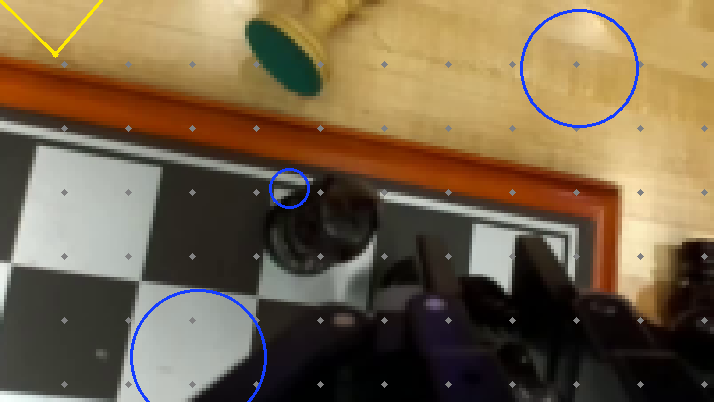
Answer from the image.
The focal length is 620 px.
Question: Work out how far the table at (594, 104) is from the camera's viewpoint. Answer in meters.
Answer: 0.289

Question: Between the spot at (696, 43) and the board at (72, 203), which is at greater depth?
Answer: spot at (696, 43)

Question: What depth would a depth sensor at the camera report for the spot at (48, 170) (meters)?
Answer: 0.210

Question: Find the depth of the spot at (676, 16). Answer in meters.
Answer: 0.310

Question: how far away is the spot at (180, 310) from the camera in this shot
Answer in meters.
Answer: 0.212

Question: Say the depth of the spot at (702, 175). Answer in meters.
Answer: 0.299

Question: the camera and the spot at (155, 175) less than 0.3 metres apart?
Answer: Yes

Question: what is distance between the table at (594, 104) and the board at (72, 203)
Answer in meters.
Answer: 0.225

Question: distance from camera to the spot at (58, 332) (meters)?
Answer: 0.203

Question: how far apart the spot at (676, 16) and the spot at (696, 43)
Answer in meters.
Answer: 0.017

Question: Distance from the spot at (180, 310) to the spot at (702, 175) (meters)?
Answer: 0.249

